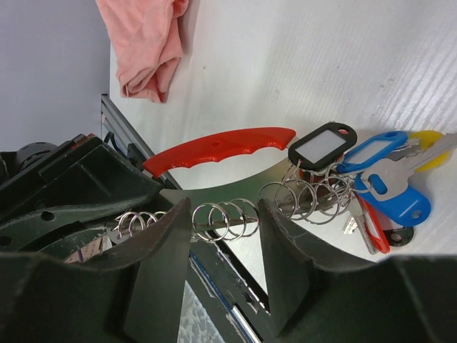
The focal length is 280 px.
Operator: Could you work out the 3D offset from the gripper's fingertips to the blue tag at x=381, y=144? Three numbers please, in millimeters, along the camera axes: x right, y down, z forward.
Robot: (87, -32, 4)
